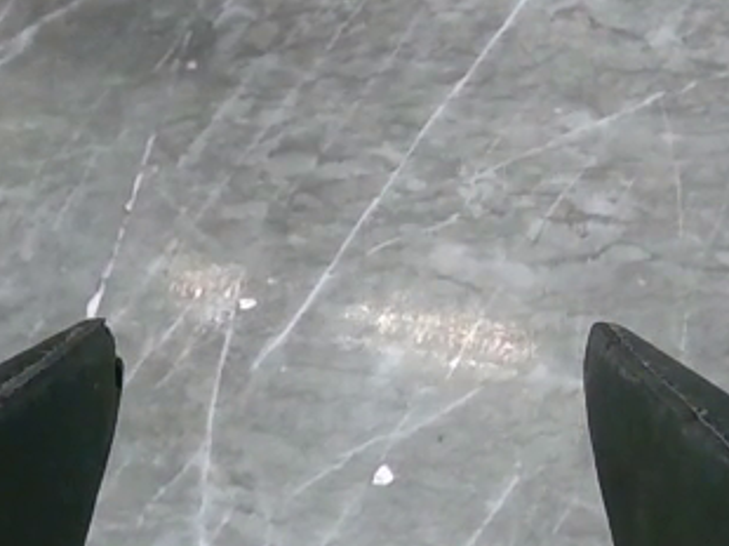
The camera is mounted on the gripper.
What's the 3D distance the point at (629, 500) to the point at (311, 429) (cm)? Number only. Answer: 31
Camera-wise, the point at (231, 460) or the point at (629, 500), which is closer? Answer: point at (629, 500)
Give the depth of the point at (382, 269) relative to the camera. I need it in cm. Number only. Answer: 43
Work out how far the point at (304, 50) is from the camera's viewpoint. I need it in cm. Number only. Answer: 48
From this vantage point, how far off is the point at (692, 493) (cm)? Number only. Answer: 10
